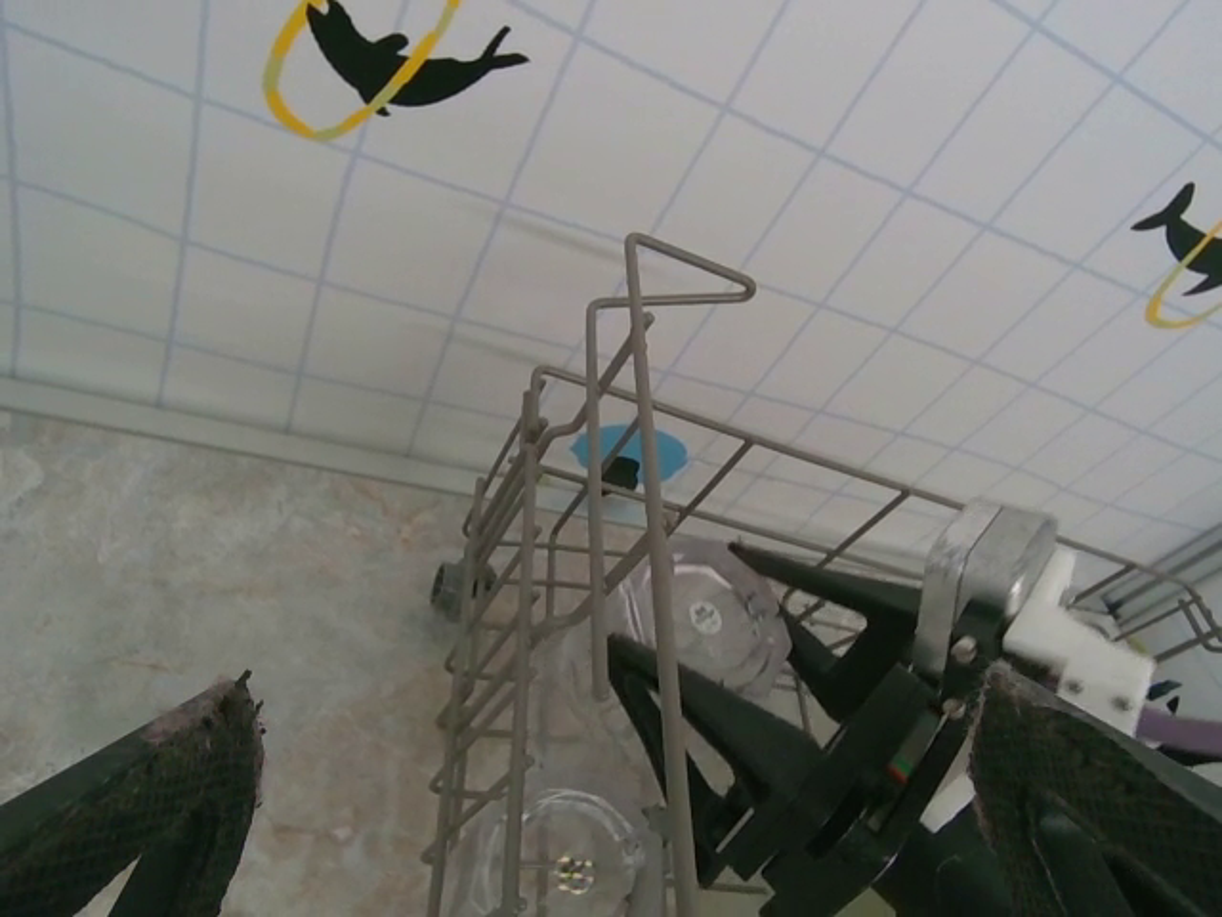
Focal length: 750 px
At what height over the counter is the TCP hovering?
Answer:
298 mm
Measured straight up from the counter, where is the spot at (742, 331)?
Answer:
158 mm
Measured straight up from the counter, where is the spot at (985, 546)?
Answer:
285 mm
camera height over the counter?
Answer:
380 mm
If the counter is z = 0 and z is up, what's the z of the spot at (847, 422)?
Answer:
113 mm
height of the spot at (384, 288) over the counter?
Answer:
114 mm
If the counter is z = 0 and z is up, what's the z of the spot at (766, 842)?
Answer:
200 mm
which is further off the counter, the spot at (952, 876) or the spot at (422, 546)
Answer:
The spot at (952, 876)
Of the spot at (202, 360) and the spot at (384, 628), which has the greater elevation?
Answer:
The spot at (202, 360)
